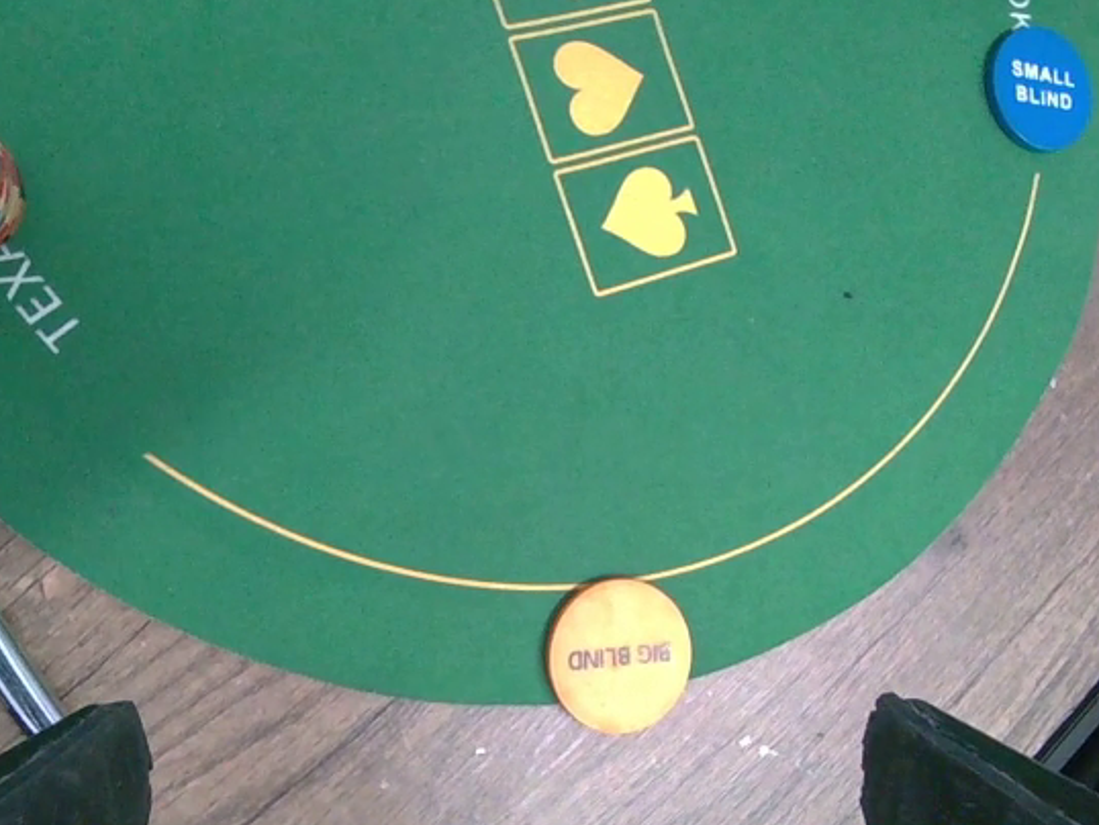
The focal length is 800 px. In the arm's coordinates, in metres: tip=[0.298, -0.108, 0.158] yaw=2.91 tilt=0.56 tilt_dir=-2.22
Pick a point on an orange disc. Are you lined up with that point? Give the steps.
Orange disc: at (615, 658)
Going straight down, the gripper lands at: (381, 611)
Offset right in the image ≈ 0.073 m
Offset up in the image ≈ -0.017 m
Image right, in the arm's axes = (cos(yaw), sin(yaw)) = (cos(2.91), sin(2.91)) = (-0.973, 0.230)
Image up, in the arm's axes = (-sin(yaw), cos(yaw)) = (-0.230, -0.973)
Move = offset right * image right + offset up * image up = 0.073 * (-0.973, 0.230) + (-0.017) * (-0.230, -0.973) = (-0.067, 0.033) m
Goal = tip + move = (0.298, -0.108) + (-0.067, 0.033) = (0.231, -0.075) m
Distance to move = sqrt((-0.067)^2 + 0.033^2) = 0.075 m
Lined up (within 0.02 m)? 0.075 >= 0.02, so no
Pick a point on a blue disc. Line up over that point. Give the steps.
Blue disc: at (1038, 88)
Going straight down, the gripper lands at: (381, 611)
Offset right in the image ≈ 0.253 m
Offset up in the image ≈ 0.193 m
Image right, in the arm's axes = (cos(yaw), sin(yaw)) = (cos(2.91), sin(2.91)) = (-0.973, 0.230)
Image up, in the arm's axes = (-sin(yaw), cos(yaw)) = (-0.230, -0.973)
Move = offset right * image right + offset up * image up = 0.253 * (-0.973, 0.230) + 0.193 * (-0.230, -0.973) = (-0.291, -0.130) m
Goal = tip + move = (0.298, -0.108) + (-0.291, -0.130) = (0.007, -0.238) m
Distance to move = sqrt((-0.291)^2 + (-0.130)^2) = 0.319 m
Lined up to begin with (within 0.02 m)? 0.319 >= 0.02, so no
